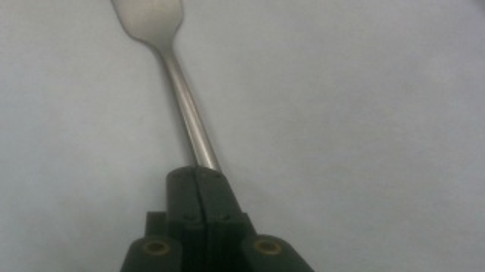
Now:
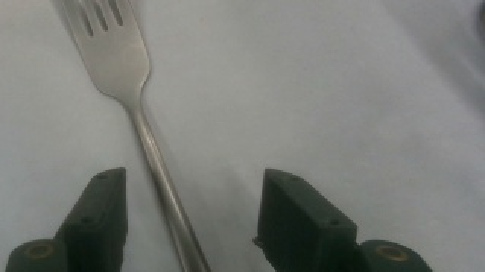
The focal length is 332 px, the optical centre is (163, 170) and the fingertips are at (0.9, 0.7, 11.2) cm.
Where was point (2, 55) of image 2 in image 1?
[28, 2]
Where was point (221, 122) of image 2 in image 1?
[258, 66]
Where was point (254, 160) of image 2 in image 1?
[295, 104]
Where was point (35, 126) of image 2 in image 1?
[62, 74]
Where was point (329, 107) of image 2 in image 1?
[372, 49]
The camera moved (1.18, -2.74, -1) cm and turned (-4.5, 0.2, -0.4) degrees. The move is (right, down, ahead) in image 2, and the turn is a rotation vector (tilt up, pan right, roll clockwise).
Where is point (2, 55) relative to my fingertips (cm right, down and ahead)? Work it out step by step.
Same point in image 1: (28, 2)
Lens distortion: small
Corrected for the turn = (28, 2) rotated by (4.5, -0.2, 0.4) degrees = (22, -33)
Disparity in y = -33 − 55 = -88 px
Pixels from centre = -33 − 170 = -203 px
Depth = (focal length × move down − pixels from centre × move ahead) / disparity = (332 × (-2.74) − (-203) × (-1)) / (-88) = (-909.68 − 203) / (-88) = -1112.68 / (-88) = 12.6 cm
Right of the camera = (x − centre x) × depth / focal length = (2 − 163) × 12.6 / 332 = -6.1 cm
Down from the camera = (y − centre y) × depth / focal length = (55 − 170) × 12.6 / 332 = -4.4 cm
Offset = (right, down, depth) − fingertips = (-6.1, -4.4, 12.6) − (0.9, 0.7, 11.2) = (-7.0, -5.1, 1.4) cm
Between the fingers? no
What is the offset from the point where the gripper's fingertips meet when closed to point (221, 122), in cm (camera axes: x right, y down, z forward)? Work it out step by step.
Same point in image 1: (258, 66)
Lens distortion: small
Corrected for the turn = (258, 66) rotated by (4.5, -0.2, 0.4) degrees = (260, 37)
Disparity in y = 37 − 122 = -85 px
Pixels from centre = 37 − 170 = -133 px
Depth = (focal length × move down − pixels from centre × move ahead) / disparity = (332 × (-2.74) − (-133) × (-1)) / (-85) = (-909.68 − 133) / (-85) = -1042.68 / (-85) = 12.3 cm
Right of the camera = (x − centre x) × depth / focal length = (221 − 163) × 12.3 / 332 = 2.1 cm
Down from the camera = (y − centre y) × depth / focal length = (122 − 170) × 12.3 / 332 = -1.8 cm
Offset = (right, down, depth) − fingertips = (2.1, -1.8, 12.3) − (0.9, 0.7, 11.2) = (1.2, -2.5, 1.1) cm
Between the fingers? no
